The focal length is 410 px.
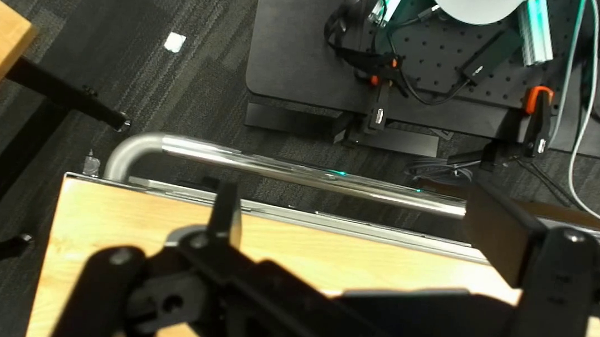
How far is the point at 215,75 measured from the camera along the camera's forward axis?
4.112 feet

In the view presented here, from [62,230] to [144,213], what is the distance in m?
0.08

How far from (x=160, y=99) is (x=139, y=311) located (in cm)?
123.0

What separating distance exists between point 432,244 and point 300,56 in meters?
0.30

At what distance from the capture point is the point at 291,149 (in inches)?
50.40

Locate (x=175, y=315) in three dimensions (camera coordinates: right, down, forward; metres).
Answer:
(-0.034, 0.041, 0.111)

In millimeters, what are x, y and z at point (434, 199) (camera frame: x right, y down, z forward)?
(146, 34, 447)

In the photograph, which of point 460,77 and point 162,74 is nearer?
point 460,77

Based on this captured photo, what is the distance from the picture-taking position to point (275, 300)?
0.269 ft

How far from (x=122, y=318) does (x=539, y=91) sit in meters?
0.63

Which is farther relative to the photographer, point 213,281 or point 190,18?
point 190,18

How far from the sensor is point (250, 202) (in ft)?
1.41

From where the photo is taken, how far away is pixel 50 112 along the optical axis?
0.83 metres

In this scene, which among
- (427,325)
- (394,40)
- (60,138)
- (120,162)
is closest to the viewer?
(427,325)

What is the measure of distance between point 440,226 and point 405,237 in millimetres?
920

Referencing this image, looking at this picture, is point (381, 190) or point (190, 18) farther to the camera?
point (190, 18)

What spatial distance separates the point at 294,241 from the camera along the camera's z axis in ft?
1.31

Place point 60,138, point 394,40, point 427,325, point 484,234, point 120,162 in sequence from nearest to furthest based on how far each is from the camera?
1. point 427,325
2. point 484,234
3. point 120,162
4. point 394,40
5. point 60,138

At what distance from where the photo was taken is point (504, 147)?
2.055 ft

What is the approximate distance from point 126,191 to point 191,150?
0.08 meters

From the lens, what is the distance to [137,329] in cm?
8.7

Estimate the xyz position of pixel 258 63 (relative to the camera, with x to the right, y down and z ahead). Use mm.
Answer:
(-56, -142, 555)

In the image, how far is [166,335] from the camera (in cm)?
38.1
